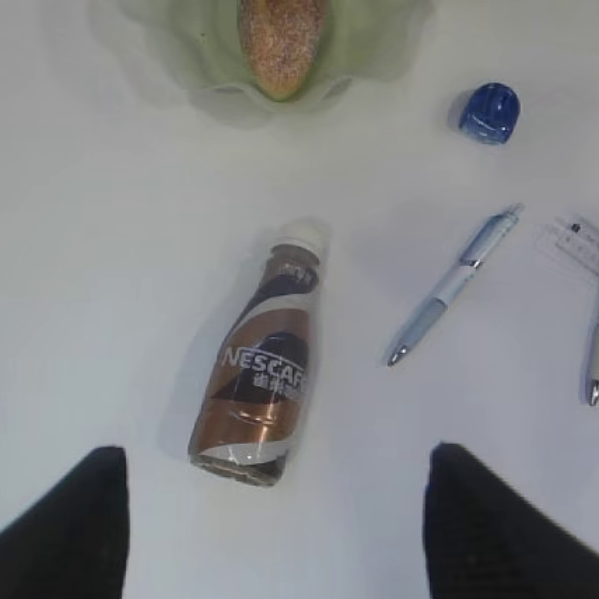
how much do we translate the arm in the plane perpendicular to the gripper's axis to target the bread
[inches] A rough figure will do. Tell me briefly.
0 inches to the right and 3 inches up.
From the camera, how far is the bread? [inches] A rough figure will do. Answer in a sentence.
The bread sits about 18 inches away.
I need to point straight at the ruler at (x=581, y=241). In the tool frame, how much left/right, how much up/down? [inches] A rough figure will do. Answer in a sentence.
The gripper should go 8 inches to the right and 2 inches down.
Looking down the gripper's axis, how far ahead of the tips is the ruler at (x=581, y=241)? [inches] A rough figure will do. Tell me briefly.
Looks like 14 inches.
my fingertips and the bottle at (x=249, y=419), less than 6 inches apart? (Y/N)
N
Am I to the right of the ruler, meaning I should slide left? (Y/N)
N
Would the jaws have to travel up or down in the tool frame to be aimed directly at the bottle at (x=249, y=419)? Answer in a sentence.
The gripper should go down.
